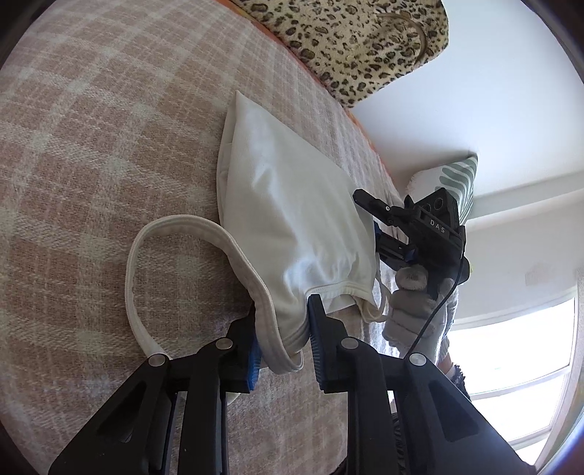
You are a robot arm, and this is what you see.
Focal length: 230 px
Q1. Pixel (x=421, y=296) is how far from the camera in millimeters? Reply in plain English.
A1. I'd estimate 180 millimetres.

Q2. From where this photo was taken, how far away is pixel (x=179, y=178) in millimeters? Reply in plain English.
A2. Pixel (x=179, y=178) sits about 93 millimetres away.

Q3. Give me the depth of the patterned pillow near (x=456, y=179). Report lengths in millimeters. Reply in plain English. (Use "N/A" if it's out of view.)
A3. That's 631 millimetres.

